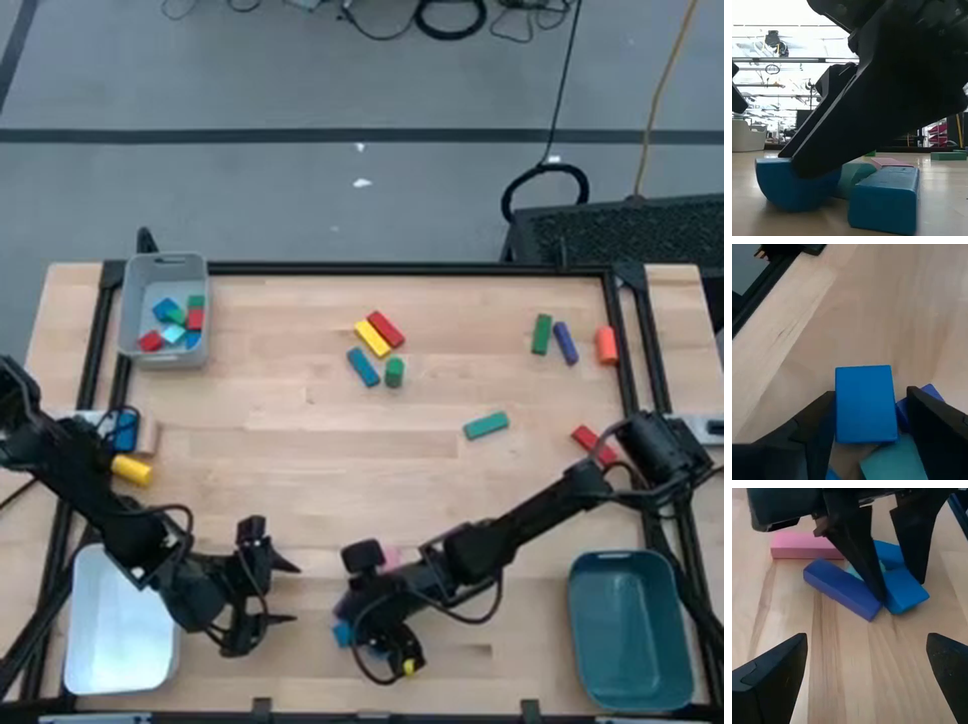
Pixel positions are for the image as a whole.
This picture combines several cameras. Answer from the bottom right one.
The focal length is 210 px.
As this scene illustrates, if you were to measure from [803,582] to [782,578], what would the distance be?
21 millimetres

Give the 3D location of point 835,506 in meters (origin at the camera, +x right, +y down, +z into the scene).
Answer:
(-0.009, -0.066, 0.141)

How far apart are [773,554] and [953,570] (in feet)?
0.649

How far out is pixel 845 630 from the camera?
0.184 metres

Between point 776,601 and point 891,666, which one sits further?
point 776,601

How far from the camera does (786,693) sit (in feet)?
0.265

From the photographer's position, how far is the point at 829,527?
14.9cm

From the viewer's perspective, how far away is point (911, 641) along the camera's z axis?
0.185 m

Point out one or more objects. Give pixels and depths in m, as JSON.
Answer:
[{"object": "pink bar", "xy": [805, 545], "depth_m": 0.217}, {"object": "dark blue bar", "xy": [840, 590], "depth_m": 0.189}]

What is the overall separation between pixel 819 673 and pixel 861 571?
0.086 m

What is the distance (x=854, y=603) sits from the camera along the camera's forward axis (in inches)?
7.33

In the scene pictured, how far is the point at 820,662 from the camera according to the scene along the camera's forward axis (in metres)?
0.166

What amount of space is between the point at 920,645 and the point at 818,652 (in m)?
0.088

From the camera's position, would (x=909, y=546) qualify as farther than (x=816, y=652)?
Yes

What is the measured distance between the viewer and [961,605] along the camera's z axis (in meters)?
0.216

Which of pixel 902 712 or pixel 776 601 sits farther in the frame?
pixel 776 601

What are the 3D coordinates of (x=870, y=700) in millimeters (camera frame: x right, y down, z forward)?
(15, 69, 154)

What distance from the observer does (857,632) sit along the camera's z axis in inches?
7.26
